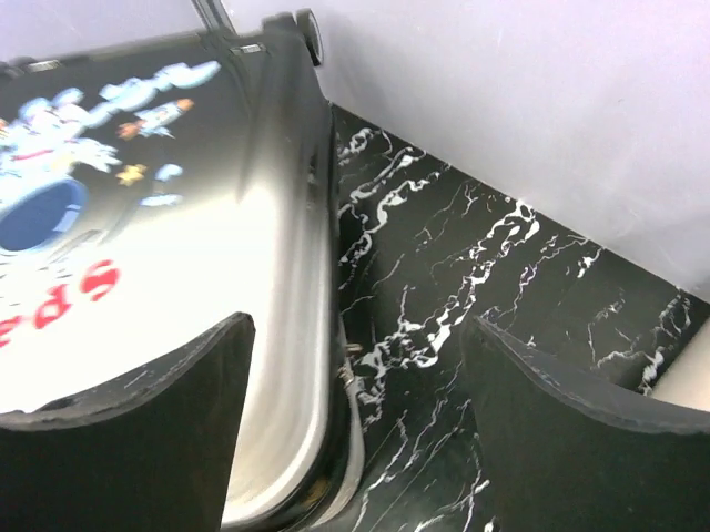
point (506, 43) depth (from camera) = 35cm.
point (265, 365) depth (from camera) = 22cm.
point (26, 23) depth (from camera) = 51cm.
